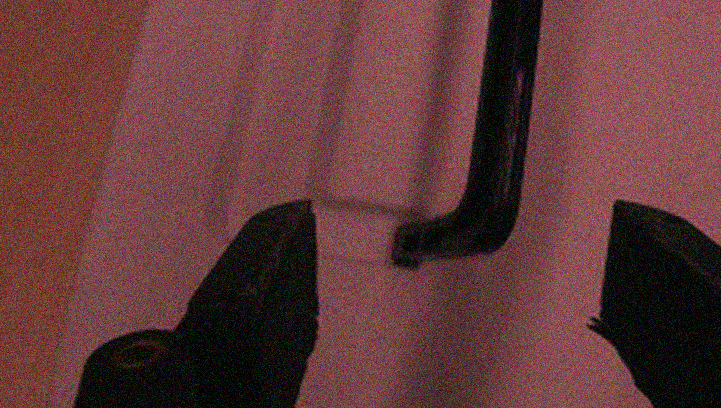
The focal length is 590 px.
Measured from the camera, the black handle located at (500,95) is 4.6 inches away.
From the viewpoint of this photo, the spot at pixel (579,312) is 5.7 inches away.
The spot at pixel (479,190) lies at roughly 4.7 inches from the camera.
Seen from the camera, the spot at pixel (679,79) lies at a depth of 6.2 inches.
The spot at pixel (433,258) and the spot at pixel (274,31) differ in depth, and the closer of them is the spot at pixel (433,258).
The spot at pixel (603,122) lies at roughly 6.2 inches from the camera.
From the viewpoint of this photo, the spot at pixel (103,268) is 6.5 inches away.
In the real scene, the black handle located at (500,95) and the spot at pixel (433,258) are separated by 1.7 inches, point to point.
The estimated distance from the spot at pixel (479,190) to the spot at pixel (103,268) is 4.2 inches.
